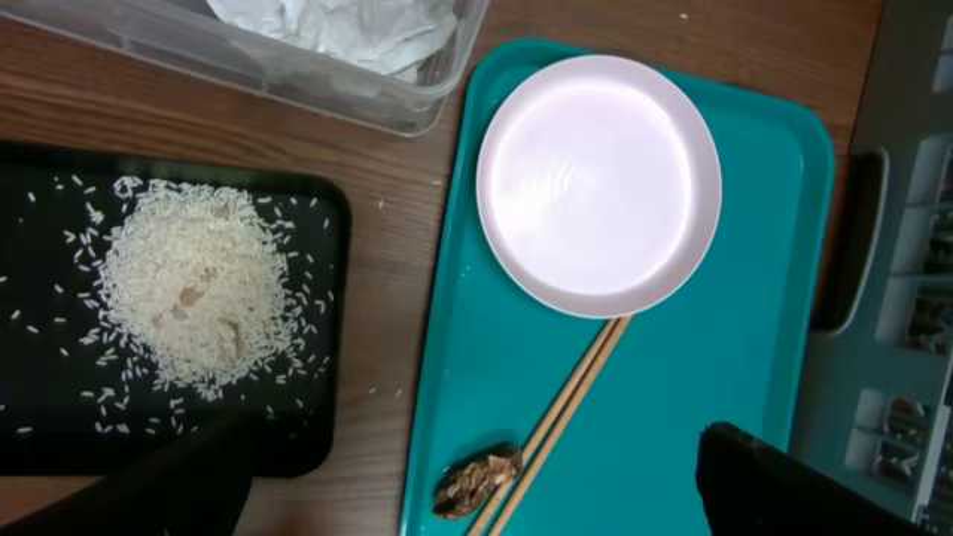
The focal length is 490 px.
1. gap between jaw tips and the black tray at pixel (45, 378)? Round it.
Roughly 34 cm.
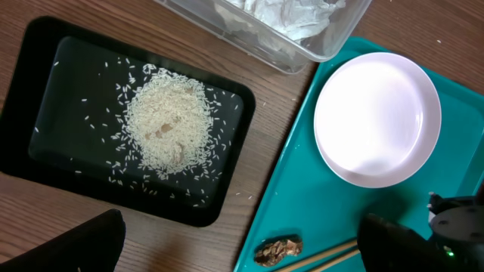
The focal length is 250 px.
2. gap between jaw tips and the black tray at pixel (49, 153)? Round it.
Roughly 33 cm.
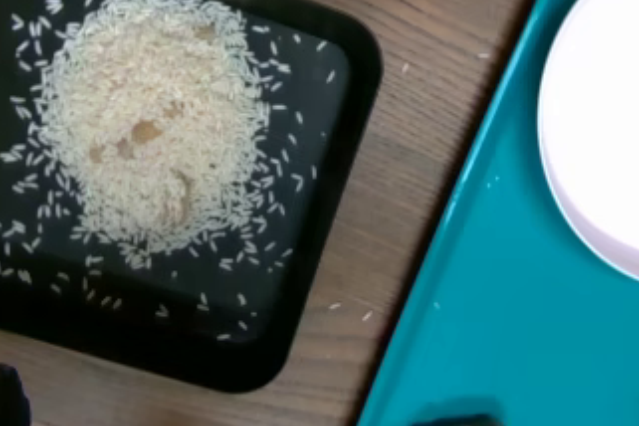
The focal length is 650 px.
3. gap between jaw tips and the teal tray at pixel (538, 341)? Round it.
Roughly 29 cm.
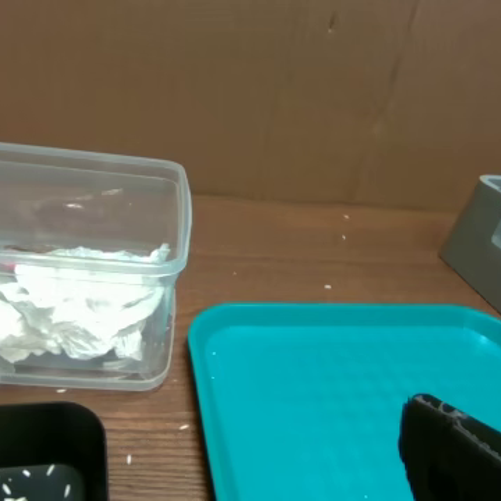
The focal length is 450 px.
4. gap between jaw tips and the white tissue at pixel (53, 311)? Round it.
Roughly 21 cm.
